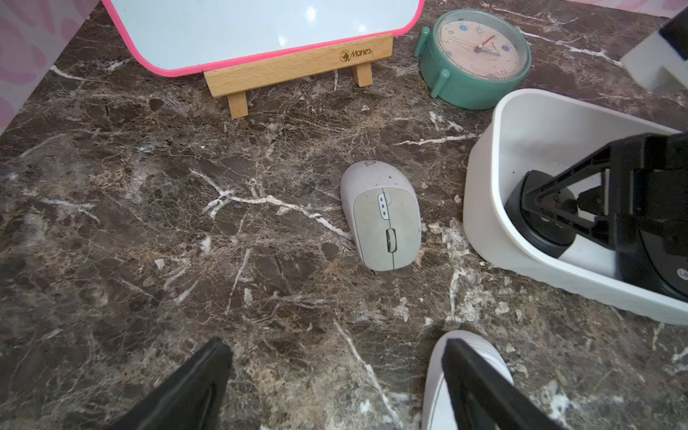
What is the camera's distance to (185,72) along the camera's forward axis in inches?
8.77

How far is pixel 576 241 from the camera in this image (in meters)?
0.244

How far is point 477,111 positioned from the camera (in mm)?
303

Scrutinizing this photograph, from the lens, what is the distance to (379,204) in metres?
0.205

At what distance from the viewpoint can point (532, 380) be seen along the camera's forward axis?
0.199 metres

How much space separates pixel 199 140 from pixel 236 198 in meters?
0.078

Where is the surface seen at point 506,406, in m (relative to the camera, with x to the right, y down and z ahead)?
(0.046, 0.048, 0.064)

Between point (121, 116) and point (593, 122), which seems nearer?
point (593, 122)

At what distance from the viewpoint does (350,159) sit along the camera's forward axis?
26.3cm

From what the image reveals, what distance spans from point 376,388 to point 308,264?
107 millimetres

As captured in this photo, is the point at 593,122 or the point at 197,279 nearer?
the point at 197,279

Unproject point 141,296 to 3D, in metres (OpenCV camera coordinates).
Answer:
(-0.162, 0.063, 0.199)

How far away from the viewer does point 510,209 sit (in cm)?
22.5

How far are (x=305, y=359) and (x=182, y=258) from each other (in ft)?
0.439

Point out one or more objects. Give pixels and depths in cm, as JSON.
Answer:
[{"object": "box", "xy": [484, 208], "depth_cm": 19.5}]

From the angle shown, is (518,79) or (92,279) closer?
(92,279)

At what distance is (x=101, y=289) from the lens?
7.83 inches

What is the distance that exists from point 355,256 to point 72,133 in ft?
1.027
